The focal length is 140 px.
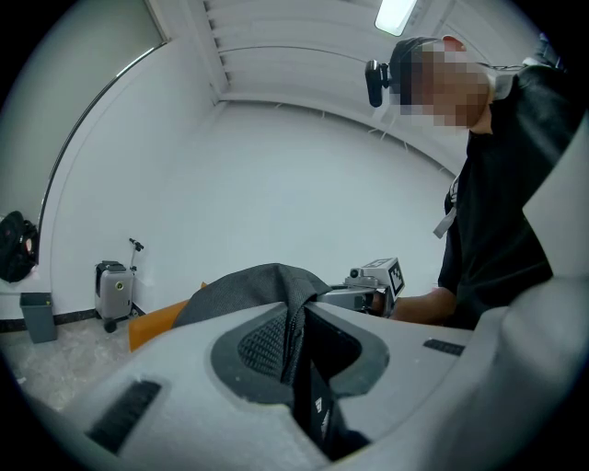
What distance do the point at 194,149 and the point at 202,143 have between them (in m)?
0.104

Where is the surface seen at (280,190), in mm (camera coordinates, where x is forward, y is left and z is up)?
(1166, 129, 385)

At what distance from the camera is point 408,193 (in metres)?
1.201

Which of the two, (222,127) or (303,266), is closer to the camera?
(303,266)

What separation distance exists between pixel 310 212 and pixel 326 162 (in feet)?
1.792

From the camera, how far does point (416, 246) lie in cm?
111.7

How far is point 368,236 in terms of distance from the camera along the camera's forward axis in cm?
112.4

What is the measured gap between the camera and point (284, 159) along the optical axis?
1.217m

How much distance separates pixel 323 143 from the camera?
1.260m

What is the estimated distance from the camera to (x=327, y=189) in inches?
46.44

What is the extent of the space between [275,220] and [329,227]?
0.446m

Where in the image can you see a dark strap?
(296, 336)

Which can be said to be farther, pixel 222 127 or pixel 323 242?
pixel 222 127

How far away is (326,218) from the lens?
3.740ft

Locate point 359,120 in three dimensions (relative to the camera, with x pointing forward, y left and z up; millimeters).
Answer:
(1186, -705, 1257)

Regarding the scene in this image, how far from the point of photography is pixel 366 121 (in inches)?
45.83

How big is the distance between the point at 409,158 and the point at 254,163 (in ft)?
5.845
